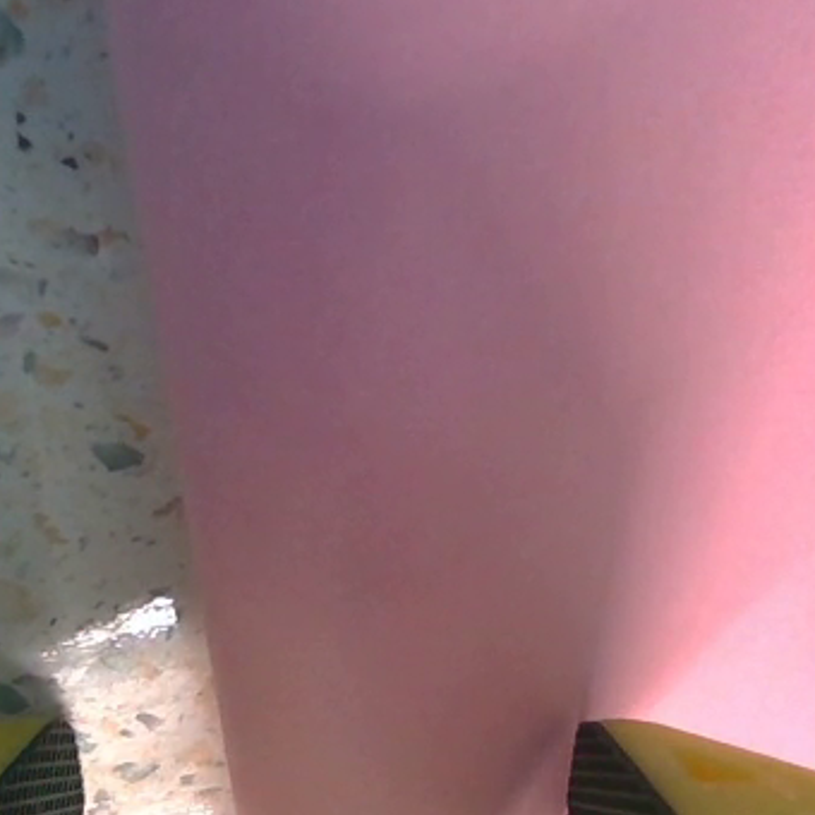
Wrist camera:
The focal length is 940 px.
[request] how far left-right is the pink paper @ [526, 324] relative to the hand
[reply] 19 mm to the right
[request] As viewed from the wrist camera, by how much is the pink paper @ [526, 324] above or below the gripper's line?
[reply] 40 mm up
